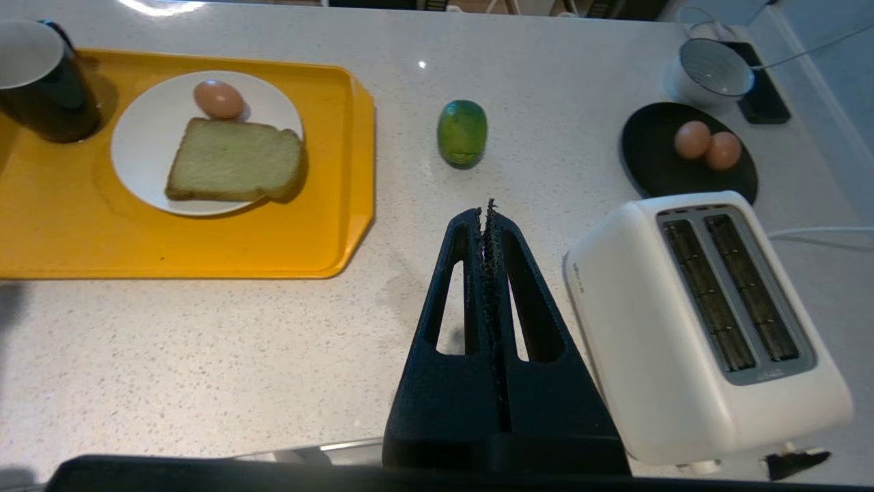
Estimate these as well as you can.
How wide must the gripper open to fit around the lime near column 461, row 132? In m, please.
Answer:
roughly 0.060 meters
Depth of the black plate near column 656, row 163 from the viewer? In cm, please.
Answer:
That's 61.0 centimeters.
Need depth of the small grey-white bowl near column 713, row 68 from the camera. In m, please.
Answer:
The camera is 0.660 meters from the small grey-white bowl near column 713, row 68.
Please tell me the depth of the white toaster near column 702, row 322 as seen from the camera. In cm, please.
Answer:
Around 34.0 centimeters.
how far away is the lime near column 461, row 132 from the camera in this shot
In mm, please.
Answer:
512 millimeters or so.
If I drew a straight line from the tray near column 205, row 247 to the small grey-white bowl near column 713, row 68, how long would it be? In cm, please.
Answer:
Looks like 74.9 centimeters.
